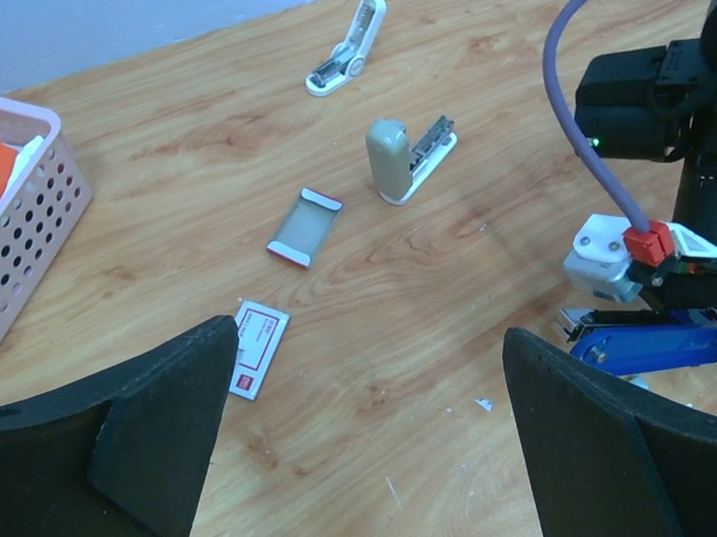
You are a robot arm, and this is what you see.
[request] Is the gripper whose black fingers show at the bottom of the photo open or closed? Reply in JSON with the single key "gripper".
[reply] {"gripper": "open"}
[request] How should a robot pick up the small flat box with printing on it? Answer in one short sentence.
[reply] Grip it gently across its narrow width so that it isn't crushed.
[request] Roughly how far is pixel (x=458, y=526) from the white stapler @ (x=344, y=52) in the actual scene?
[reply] 44.6 centimeters
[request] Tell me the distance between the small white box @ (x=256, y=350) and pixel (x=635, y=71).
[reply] 31.7 centimeters
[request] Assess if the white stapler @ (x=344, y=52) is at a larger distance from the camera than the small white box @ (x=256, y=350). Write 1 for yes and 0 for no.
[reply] 1
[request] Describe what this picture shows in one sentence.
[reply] Two black gripper fingers reach over a wooden table with staplers, small flat boxes and a pink basket with holes, with some robot hardware and a purple cable at the right.
